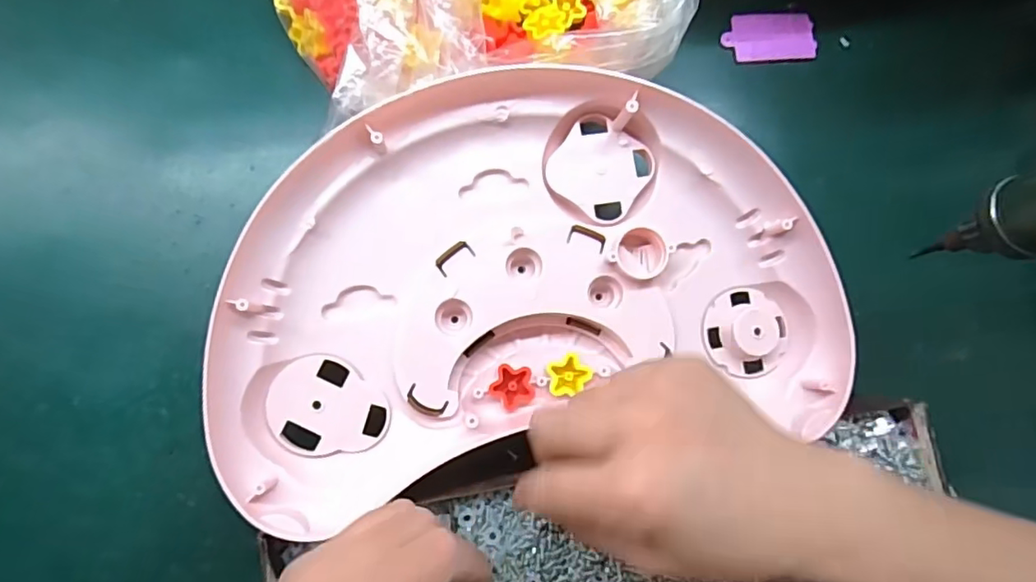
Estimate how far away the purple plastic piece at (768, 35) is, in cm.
40.9
